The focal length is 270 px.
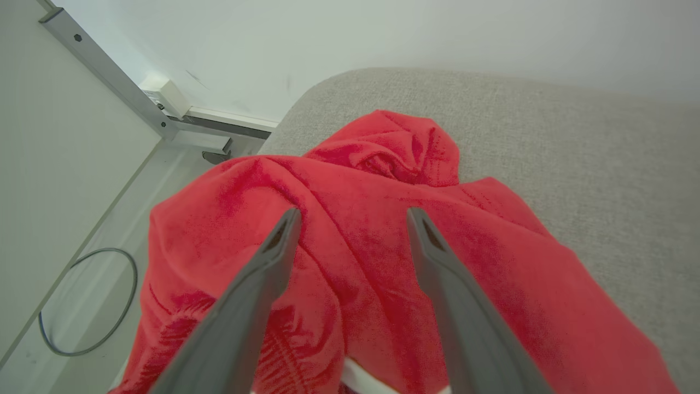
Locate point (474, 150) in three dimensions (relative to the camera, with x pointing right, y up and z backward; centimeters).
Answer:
(8.2, 3.8, -17.1)

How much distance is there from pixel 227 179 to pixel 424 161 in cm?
10.7

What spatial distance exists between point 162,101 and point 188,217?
641 millimetres

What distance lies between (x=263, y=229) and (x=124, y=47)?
64.6 cm

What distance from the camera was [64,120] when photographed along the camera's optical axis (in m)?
0.46

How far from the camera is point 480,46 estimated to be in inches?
11.95

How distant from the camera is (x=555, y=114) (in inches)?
7.11

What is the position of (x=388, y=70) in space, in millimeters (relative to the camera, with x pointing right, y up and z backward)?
(38, 135, -256)

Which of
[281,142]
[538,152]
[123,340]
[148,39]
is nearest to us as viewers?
[538,152]

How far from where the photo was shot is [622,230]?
12.8 cm

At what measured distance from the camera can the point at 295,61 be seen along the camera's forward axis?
0.40m

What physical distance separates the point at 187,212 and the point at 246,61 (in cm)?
40.9

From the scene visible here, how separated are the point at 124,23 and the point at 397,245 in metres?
0.64

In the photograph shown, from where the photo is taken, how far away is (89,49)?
1.533 feet

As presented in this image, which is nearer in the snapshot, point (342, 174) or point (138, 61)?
point (342, 174)

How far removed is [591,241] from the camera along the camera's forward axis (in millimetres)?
128

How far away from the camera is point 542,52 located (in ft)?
0.94

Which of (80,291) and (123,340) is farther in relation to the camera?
(80,291)

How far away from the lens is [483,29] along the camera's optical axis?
0.29 m

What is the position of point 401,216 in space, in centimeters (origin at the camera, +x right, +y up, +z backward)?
(2.4, -0.4, -12.2)

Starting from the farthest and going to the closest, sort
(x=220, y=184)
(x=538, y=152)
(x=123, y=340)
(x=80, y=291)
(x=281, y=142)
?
(x=80, y=291) > (x=123, y=340) > (x=281, y=142) > (x=538, y=152) > (x=220, y=184)

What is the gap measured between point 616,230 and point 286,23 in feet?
1.37

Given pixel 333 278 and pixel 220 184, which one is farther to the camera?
pixel 220 184
